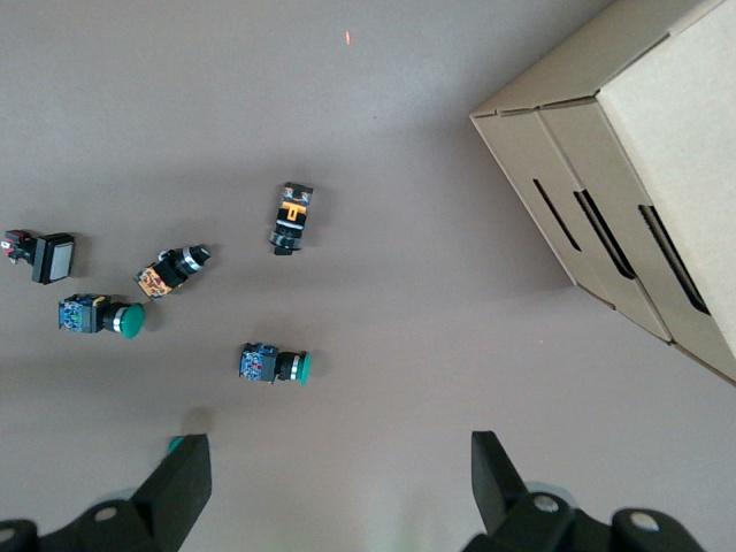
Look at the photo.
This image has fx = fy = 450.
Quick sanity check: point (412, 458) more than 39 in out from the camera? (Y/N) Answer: N
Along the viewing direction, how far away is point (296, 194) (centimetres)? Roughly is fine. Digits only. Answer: 45
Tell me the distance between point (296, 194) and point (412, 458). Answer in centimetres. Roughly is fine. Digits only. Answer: 38
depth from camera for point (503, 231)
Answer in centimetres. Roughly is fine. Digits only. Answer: 51
